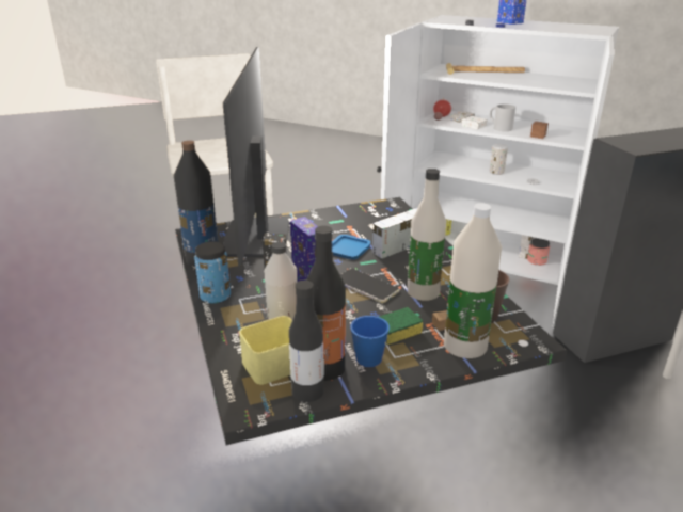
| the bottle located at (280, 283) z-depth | 121 cm. |
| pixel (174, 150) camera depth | 277 cm. |
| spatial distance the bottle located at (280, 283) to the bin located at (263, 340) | 12 cm. |
